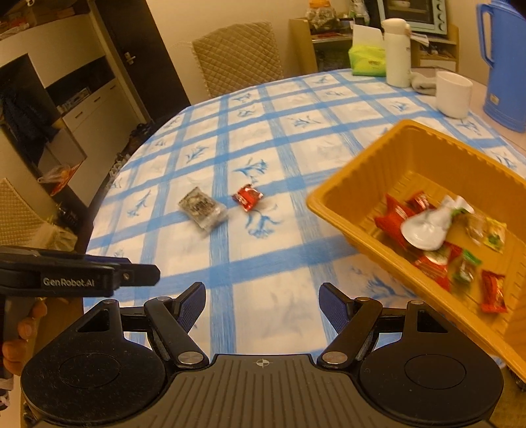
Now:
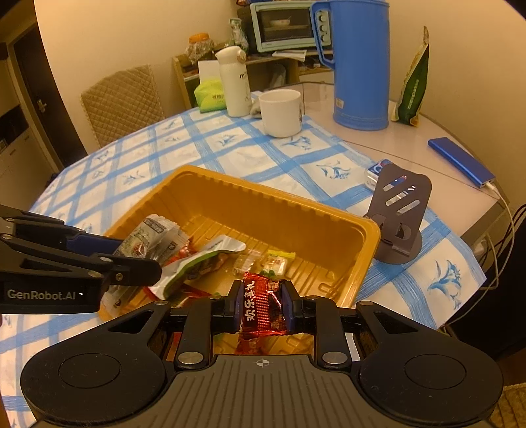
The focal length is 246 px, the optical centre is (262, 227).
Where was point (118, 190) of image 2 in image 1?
[290, 131]
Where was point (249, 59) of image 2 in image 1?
hidden
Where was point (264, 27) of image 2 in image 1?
[388, 5]
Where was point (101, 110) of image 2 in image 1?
[215, 60]
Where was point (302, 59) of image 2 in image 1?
[426, 44]
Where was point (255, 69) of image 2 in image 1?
hidden
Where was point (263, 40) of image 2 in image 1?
[387, 18]
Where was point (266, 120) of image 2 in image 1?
[439, 97]
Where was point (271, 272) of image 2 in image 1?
[498, 237]
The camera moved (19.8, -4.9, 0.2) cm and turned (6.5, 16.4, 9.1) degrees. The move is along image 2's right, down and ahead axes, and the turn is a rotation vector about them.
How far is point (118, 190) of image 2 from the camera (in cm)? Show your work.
In image 1: (290, 131)
Lens distortion: too large to triangulate
Depth ≈ 44.3 cm
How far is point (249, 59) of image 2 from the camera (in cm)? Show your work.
In image 1: hidden, so can't triangulate
Depth ≈ 105.1 cm
